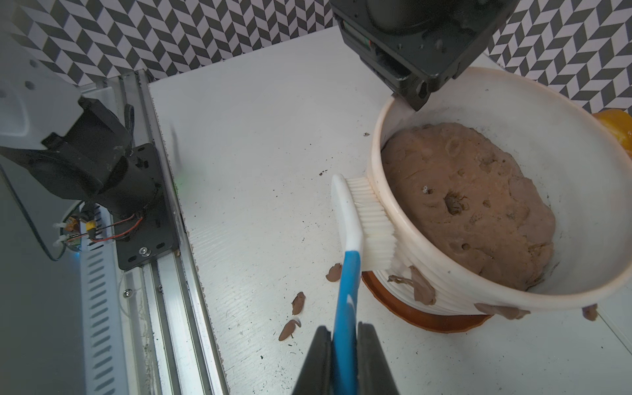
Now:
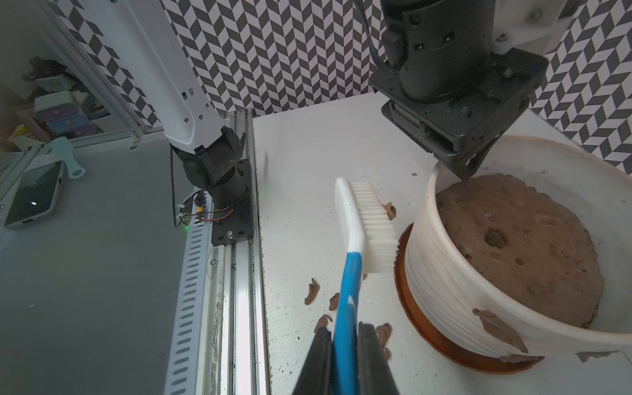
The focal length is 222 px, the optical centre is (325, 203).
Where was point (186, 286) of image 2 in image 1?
[94, 334]
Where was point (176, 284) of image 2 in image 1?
[78, 338]
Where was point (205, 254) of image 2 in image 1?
[114, 284]
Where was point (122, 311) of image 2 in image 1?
out of view
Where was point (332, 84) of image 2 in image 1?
[251, 27]
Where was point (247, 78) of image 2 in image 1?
[121, 23]
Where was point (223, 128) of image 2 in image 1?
[82, 101]
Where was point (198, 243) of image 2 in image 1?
[100, 271]
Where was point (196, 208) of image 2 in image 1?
[85, 225]
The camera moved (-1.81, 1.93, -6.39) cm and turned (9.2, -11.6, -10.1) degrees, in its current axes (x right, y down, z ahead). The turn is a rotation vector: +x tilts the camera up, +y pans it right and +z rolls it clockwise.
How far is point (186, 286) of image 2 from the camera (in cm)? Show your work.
Same point in image 1: (94, 334)
Lens distortion: small, but non-square pixels can throw off triangulation
Depth by eye ≈ 34.2 cm
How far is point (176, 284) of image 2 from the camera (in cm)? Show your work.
Same point in image 1: (78, 338)
Lens distortion: small, but non-square pixels can throw off triangulation
Depth by eye ≈ 34.4 cm
